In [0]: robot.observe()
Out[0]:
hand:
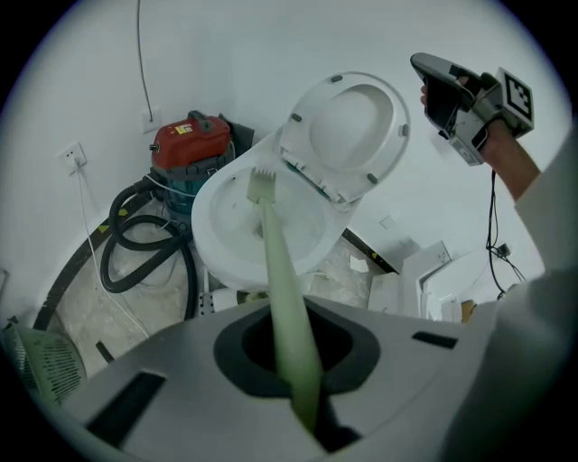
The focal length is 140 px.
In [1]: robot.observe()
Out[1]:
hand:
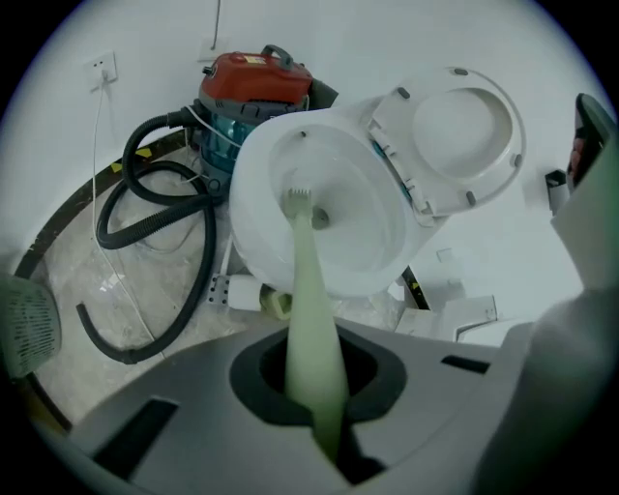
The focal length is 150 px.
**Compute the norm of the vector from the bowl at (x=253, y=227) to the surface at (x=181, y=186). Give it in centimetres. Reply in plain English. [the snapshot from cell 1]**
The straight-line distance between the bowl at (x=253, y=227) and the surface at (x=181, y=186) is 55.4 centimeters.

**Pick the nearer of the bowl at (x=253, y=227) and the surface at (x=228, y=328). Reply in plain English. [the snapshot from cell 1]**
For the bowl at (x=253, y=227) versus the surface at (x=228, y=328), closer to the camera is the bowl at (x=253, y=227).

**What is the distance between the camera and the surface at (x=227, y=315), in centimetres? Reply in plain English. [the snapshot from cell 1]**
The z-distance from the camera to the surface at (x=227, y=315) is 42.1 centimeters.

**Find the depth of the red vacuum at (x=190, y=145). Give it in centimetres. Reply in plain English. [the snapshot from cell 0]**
The range from the camera to the red vacuum at (x=190, y=145) is 33.2 centimeters.

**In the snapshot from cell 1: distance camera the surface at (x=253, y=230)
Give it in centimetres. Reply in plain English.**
The surface at (x=253, y=230) is at a depth of 15.0 centimeters.

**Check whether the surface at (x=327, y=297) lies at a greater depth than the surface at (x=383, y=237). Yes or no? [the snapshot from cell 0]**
No

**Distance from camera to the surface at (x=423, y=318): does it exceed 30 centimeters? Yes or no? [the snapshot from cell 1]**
Yes

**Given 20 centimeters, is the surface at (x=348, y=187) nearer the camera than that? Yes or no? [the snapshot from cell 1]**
No

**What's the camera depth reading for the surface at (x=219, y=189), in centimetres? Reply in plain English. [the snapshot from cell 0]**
Measured from the camera, the surface at (x=219, y=189) is 31.9 centimeters away.

